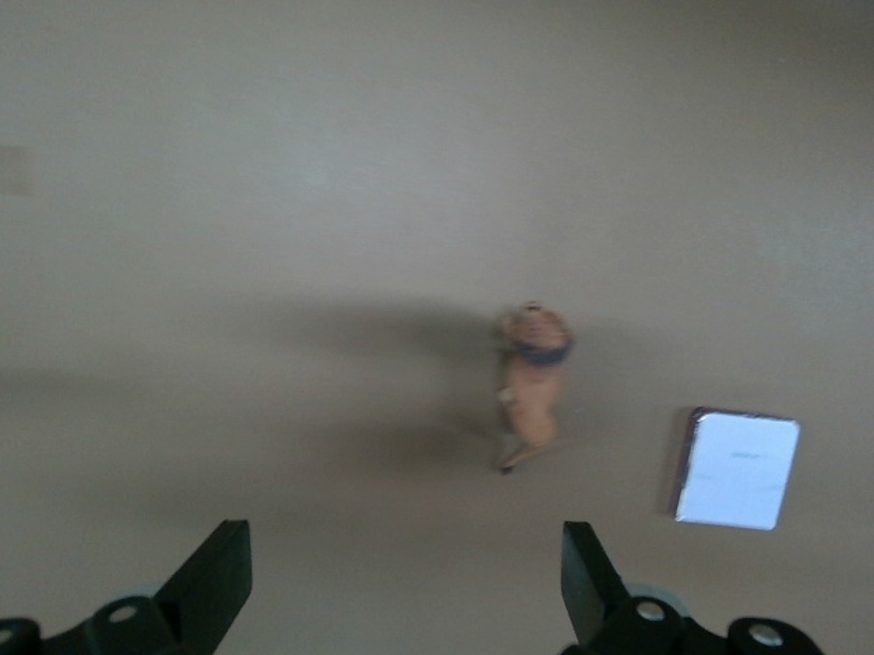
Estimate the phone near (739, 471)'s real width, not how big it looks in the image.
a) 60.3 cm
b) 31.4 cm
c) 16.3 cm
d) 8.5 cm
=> d)
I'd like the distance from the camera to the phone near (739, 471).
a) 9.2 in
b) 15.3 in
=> b)
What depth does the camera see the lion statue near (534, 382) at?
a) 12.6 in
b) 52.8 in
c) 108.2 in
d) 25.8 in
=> a)
